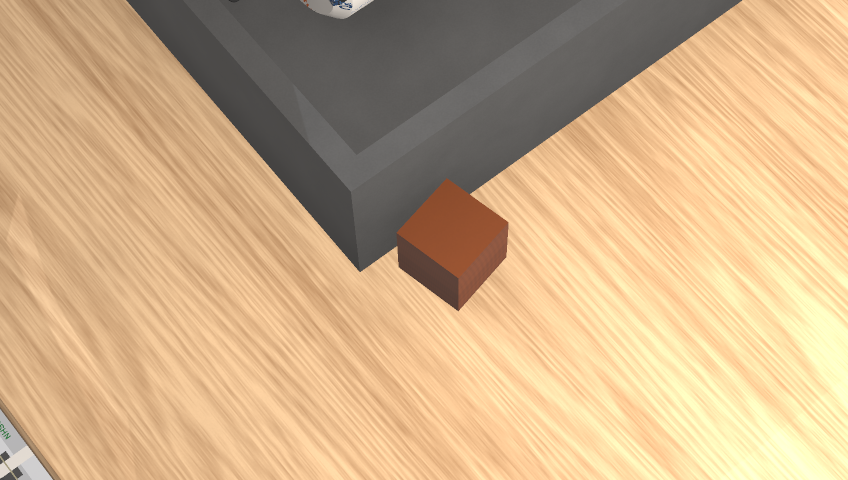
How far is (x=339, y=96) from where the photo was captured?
79.1cm

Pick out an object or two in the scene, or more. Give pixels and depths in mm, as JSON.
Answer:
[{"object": "block", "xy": [452, 244], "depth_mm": 722}]

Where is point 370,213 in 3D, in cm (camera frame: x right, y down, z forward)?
(-2.2, -1.1, 71.5)

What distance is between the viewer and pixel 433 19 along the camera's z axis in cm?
80.8

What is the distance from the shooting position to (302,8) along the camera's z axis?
0.812 meters

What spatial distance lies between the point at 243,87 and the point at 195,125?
6.5 cm

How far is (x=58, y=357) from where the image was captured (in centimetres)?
73.8

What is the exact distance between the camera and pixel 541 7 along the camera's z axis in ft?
2.659

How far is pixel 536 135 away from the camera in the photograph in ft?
2.529

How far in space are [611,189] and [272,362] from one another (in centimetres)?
17.0

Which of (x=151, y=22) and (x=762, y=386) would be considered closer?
(x=762, y=386)

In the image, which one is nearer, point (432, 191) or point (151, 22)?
point (432, 191)

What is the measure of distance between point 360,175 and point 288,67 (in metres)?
0.126

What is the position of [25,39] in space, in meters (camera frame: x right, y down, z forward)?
(-0.187, -0.094, 0.810)

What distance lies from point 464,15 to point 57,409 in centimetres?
26.1

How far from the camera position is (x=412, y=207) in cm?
73.9

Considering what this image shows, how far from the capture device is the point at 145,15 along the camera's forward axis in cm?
80.4
